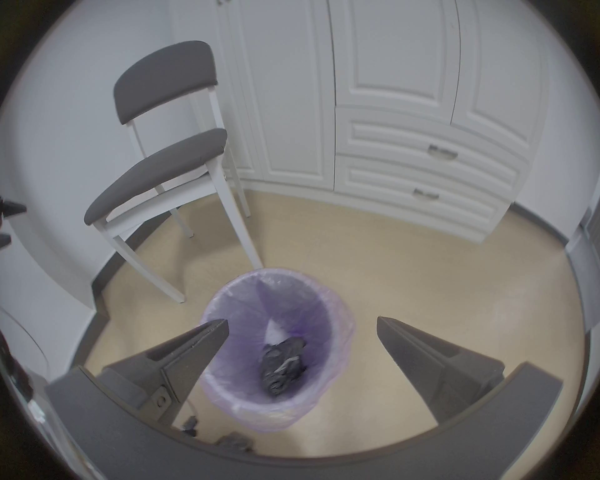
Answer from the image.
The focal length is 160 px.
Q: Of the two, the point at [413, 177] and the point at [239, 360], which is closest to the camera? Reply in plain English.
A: Looking at the point at [413, 177] and the point at [239, 360], the camera sits closer to the point at [239, 360].
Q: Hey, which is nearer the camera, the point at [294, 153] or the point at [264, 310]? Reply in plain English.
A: The point at [294, 153] and the point at [264, 310] differ in depth, and the closer of them is the point at [264, 310].
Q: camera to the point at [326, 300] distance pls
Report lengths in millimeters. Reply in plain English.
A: By my estimate, the point at [326, 300] is 249 mm from the camera.
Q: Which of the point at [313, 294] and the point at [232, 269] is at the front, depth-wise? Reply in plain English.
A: Between the point at [232, 269] and the point at [313, 294], the nearer to the camera turns out to be the point at [313, 294].
